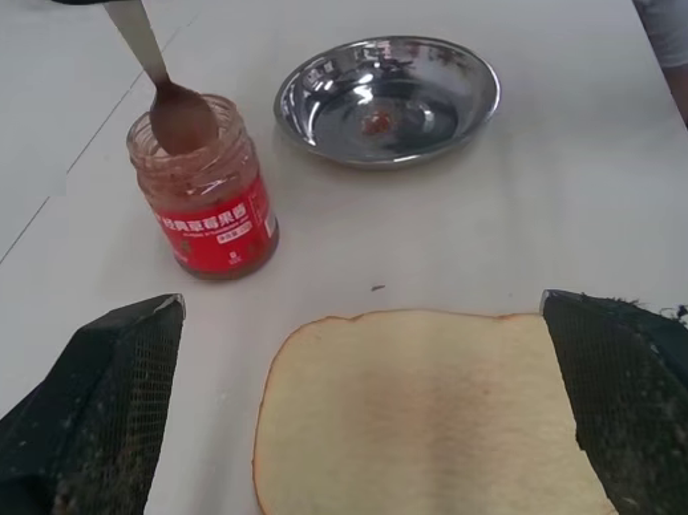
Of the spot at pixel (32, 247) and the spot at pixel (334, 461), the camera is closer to the spot at pixel (334, 461).
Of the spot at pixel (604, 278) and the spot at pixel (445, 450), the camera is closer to the spot at pixel (445, 450).
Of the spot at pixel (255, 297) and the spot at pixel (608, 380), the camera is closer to the spot at pixel (608, 380).
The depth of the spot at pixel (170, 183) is 0.225 m.
